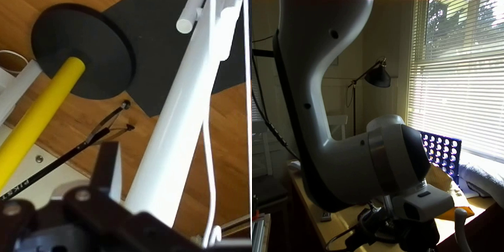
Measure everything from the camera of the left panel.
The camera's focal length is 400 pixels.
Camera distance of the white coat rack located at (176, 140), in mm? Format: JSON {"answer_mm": 315}
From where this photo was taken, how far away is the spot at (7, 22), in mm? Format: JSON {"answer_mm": 1379}
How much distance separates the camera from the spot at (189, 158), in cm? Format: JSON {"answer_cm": 31.7}
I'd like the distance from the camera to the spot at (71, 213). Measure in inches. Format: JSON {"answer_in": 4.4}
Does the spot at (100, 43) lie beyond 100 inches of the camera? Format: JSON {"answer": false}
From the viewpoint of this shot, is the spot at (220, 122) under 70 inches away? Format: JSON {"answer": true}
